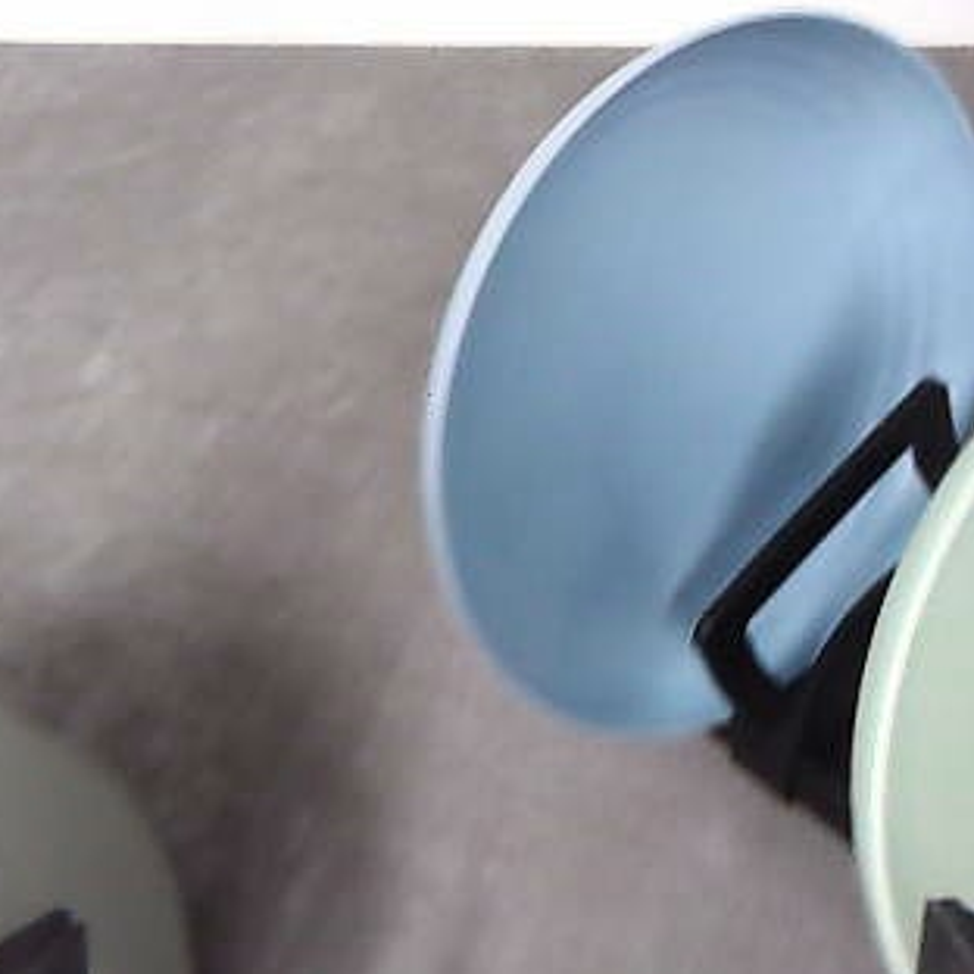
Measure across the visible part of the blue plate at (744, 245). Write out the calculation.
Actual span ≈ 19.3 cm
Edges: (470, 626), (932, 69)
Apparent span = √((932 − 470)² + (626 − 69)²) = 724 px
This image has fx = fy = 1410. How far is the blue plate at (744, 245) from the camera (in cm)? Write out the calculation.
Depth = focal length × actual span / apparent span = 1410 × 19.3 / 724 = 37.6 cm
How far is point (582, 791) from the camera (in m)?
0.470
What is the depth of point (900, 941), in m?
0.297
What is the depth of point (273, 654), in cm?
53.9
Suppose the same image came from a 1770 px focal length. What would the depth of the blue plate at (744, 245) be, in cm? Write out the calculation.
Depth = focal length × actual span / apparent span = 1770 × 19.3 / 724 = 47.2 cm
